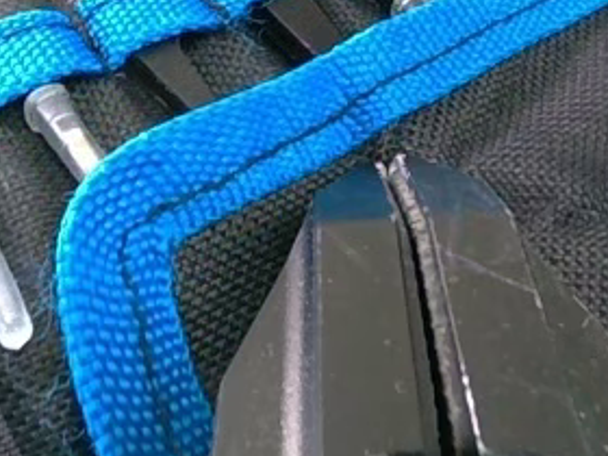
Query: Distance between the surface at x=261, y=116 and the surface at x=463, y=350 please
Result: That's roughly 47 mm.
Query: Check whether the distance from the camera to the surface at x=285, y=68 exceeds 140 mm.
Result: no
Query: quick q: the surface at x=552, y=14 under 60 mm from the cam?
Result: no
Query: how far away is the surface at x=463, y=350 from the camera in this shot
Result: I'd estimate 65 mm.
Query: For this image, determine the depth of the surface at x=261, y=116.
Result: It's 102 mm away.
